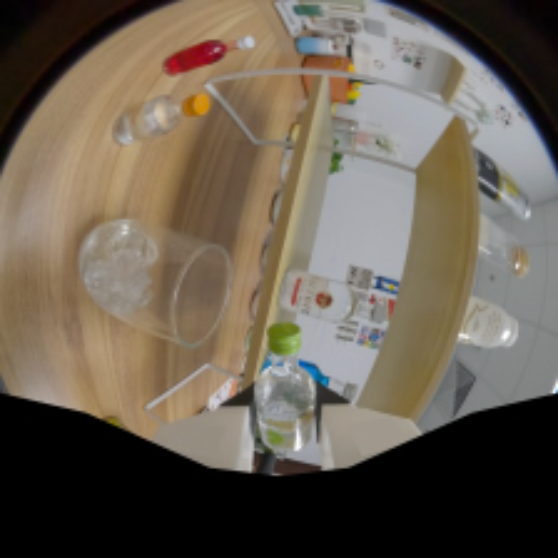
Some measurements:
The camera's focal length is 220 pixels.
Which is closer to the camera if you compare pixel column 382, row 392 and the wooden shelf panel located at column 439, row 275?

the wooden shelf panel located at column 439, row 275

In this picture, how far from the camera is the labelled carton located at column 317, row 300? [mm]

180 millimeters

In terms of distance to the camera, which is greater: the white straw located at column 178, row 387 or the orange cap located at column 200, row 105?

the white straw

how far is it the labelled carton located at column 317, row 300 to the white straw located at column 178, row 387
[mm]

308 millimeters

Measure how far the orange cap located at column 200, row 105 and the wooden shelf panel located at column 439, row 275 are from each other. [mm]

263 millimeters

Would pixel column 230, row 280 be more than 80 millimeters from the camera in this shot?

yep

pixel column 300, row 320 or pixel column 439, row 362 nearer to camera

pixel column 439, row 362

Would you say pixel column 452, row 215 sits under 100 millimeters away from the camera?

nope

